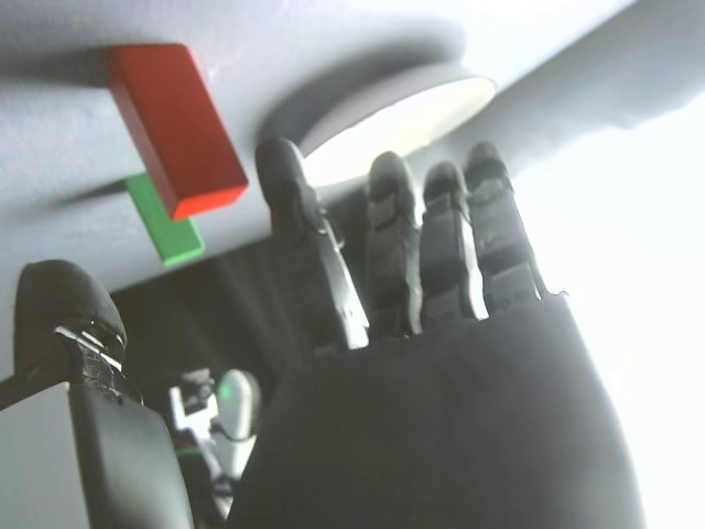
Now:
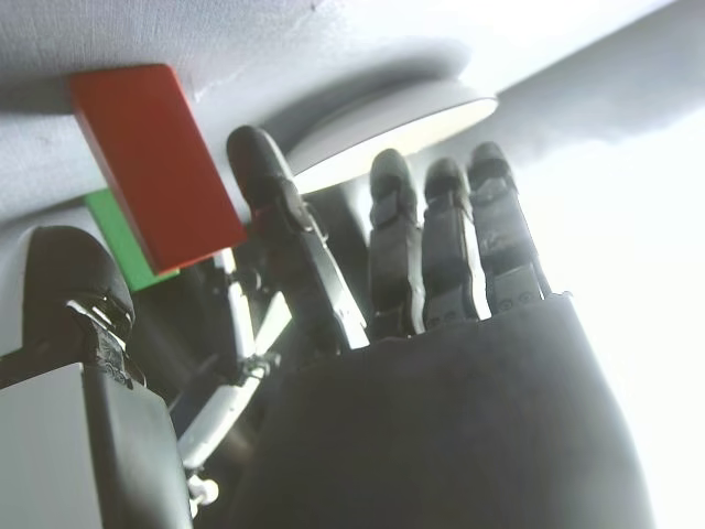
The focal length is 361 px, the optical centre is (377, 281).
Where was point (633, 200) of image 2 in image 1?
[656, 185]
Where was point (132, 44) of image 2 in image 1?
[152, 20]
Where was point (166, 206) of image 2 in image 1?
[179, 153]
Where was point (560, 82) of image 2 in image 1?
[572, 72]
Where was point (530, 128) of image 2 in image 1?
[546, 120]
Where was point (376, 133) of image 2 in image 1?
[375, 112]
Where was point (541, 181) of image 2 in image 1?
[560, 172]
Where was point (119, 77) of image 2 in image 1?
[143, 50]
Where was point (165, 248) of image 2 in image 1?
[177, 188]
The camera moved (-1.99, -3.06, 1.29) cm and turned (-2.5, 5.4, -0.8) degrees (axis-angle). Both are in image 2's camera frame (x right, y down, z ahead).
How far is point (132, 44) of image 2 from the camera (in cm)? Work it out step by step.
In image 1: (152, 20)
Lens distortion: small
Without the rotation = (152, 20) rotated by (2.5, -5.4, 0.8) degrees = (97, -28)
Disparity in y = -28 - 44 = -72 px
Pixels from centre = -28 - 281 = -309 px
Depth = (focal length * move down - pixels from centre * move ahead) / disparity = (361 * (-3.06) - (-309) * 1.29) / (-72) = (-1104.66 - (-398.61)) / (-72) = -706.05 / (-72) = 9.8 cm
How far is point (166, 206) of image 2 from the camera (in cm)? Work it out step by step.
In image 1: (179, 153)
Lens distortion: small
Without the rotation = (179, 153) rotated by (2.5, -5.4, 0.8) degrees = (130, 123)
Disparity in y = 123 - 206 = -83 px
Pixels from centre = 123 - 281 = -158 px
Depth = (focal length * move down - pixels from centre * move ahead) / disparity = (361 * (-3.06) - (-158) * 1.29) / (-83) = (-1104.66 - (-203.82)) / (-83) = -900.84 / (-83) = 10.9 cm
